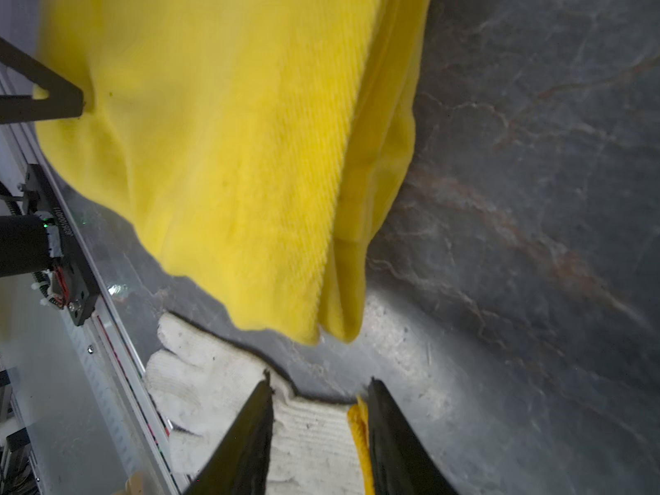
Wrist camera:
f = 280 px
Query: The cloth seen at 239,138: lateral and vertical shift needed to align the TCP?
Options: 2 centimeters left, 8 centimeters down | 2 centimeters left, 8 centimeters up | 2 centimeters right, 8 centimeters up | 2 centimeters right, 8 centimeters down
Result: 2 centimeters left, 8 centimeters up
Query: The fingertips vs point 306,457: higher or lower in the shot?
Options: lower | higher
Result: higher
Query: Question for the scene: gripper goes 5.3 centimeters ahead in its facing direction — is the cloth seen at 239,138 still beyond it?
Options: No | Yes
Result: No
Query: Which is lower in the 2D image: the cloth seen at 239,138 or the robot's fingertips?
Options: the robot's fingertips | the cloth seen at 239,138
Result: the robot's fingertips
